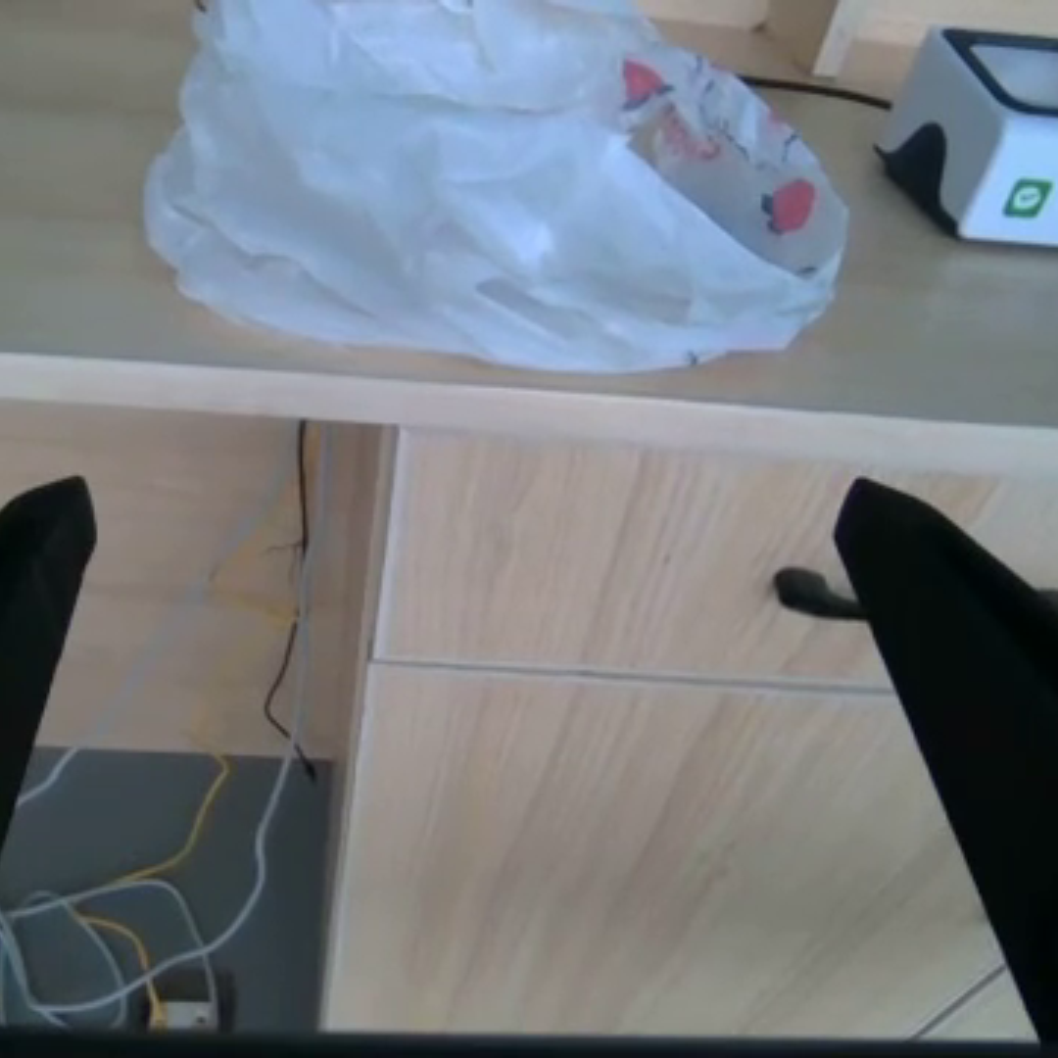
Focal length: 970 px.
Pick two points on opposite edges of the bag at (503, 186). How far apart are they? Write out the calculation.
Actual size: about 28.3 cm
Edges: (148, 186), (830, 186)
Size in pixels = 830 - 148 = 682 px
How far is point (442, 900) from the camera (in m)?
0.594
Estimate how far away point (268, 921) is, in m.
1.154
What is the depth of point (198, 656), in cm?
115.8
